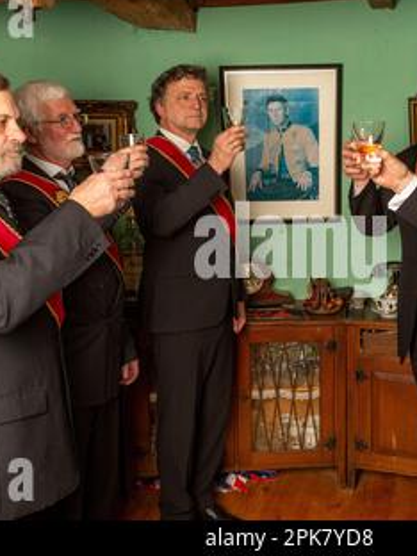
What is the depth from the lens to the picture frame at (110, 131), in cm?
330.5
